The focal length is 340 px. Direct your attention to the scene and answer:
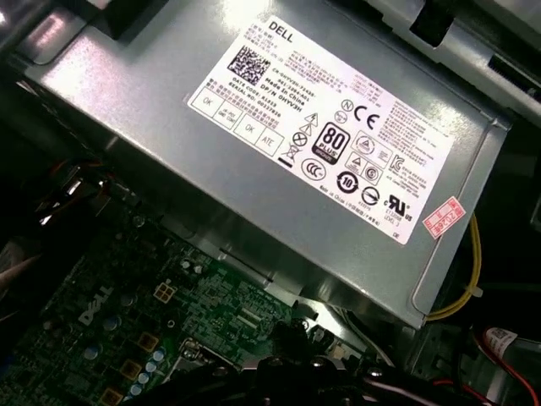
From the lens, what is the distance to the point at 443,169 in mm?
109

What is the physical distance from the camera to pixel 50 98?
9.8 cm

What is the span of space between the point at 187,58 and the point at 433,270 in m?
0.098

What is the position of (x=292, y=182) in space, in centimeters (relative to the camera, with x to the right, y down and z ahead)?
(0.7, -0.7, 9.9)

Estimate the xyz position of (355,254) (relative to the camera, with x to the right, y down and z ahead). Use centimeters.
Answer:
(2.5, 1.4, 9.8)

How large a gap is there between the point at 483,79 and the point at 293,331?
11.5 centimetres

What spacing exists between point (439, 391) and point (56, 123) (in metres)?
0.160

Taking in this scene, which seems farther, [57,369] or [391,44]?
[57,369]

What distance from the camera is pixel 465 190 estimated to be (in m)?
0.109

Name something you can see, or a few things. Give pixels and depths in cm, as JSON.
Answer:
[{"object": "power supply", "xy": [279, 161], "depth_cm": 9.9}]

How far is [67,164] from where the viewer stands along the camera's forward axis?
0.475 feet

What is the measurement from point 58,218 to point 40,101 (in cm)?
9.2

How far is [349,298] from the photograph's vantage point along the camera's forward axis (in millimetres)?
116

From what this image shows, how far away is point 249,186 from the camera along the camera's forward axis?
0.097 meters

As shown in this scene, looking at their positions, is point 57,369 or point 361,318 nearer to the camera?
point 57,369

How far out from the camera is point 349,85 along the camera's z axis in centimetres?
10.8

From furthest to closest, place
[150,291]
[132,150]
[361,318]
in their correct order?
[361,318] > [150,291] > [132,150]

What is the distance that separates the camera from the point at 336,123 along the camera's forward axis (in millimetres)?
105
